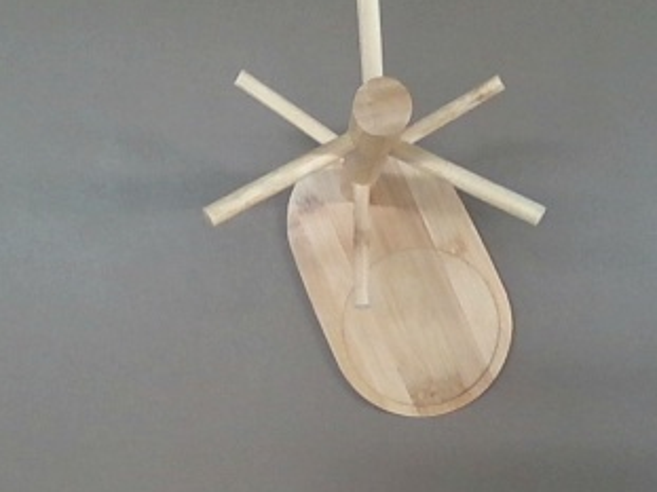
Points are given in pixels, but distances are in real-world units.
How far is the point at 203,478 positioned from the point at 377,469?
135mm

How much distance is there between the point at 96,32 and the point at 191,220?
0.16 metres

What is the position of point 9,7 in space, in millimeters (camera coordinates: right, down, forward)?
(-239, -177, 633)

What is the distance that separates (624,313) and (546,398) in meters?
0.09

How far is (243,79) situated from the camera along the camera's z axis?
1.600ft

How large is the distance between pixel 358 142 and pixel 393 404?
0.29m

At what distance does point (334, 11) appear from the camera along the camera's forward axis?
0.64 m

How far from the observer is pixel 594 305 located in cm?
63.0

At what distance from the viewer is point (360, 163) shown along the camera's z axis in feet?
1.40

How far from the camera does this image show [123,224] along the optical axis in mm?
628

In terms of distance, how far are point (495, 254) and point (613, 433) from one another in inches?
6.64

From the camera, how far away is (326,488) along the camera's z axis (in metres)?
0.62

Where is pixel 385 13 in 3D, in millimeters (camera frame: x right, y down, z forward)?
(43, -172, 637)

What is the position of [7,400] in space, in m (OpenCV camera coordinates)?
(-0.248, 0.119, 0.621)

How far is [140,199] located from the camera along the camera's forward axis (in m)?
0.63

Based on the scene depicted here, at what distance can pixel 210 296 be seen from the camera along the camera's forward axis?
627mm

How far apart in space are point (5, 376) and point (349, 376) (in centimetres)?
26.5

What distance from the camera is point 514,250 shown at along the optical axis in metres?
0.63
